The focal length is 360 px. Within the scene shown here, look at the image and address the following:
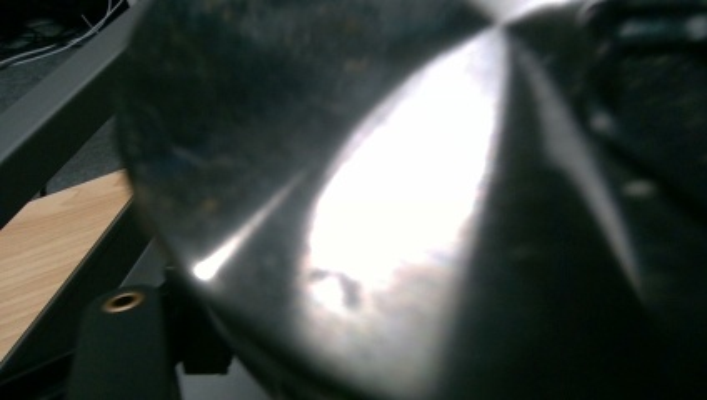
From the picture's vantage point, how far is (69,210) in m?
0.340

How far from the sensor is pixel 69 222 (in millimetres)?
332

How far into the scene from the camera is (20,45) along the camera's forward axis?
2010 millimetres

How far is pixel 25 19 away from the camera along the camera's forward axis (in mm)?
2059
